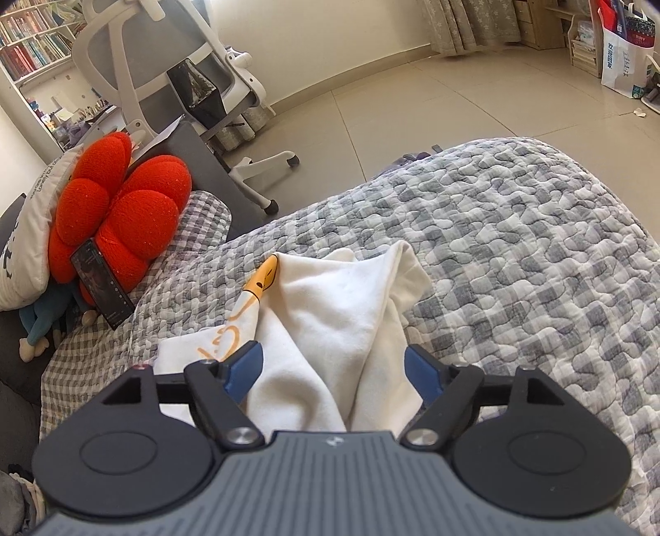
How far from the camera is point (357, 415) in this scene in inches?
5.77

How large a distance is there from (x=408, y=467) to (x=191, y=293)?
0.398 metres

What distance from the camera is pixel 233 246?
420mm

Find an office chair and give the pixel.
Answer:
(173, 82)

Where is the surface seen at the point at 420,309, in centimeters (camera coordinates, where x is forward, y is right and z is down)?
(23.7, 7.0, 2.9)

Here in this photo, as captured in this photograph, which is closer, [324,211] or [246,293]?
[246,293]

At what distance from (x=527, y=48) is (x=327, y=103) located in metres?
1.490

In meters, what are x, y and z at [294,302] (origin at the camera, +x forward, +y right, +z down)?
(0.198, -0.025, 0.019)

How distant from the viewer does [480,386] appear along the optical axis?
76 millimetres

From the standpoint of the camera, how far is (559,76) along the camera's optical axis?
1030 mm

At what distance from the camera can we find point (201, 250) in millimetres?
574

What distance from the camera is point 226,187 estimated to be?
86.1 centimetres

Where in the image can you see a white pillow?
(29,231)

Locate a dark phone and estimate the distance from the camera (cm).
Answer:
(103, 284), 42.8 cm

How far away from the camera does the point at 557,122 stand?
860mm

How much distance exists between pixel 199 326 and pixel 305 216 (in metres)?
0.192

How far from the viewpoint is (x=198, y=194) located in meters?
0.684

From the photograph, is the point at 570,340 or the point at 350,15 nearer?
the point at 570,340

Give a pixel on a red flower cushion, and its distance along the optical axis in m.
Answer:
[120,214], 0.453 m

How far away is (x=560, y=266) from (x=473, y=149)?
0.621ft

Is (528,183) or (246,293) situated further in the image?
(528,183)
